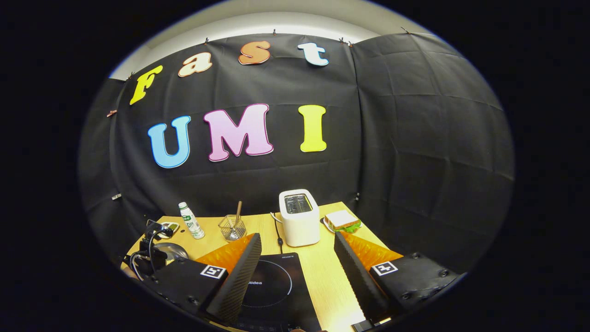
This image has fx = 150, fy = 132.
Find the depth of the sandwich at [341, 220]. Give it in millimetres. Looks like 524 mm.
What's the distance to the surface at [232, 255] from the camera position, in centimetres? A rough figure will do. 9 cm or so.
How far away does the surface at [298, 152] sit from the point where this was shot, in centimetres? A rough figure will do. It's roughly 85 cm from the lens.
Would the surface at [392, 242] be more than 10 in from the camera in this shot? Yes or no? yes
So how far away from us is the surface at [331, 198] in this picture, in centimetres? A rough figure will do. Its depth is about 98 cm.
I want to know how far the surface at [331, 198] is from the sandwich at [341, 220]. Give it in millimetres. About 456 mm, straight-line.
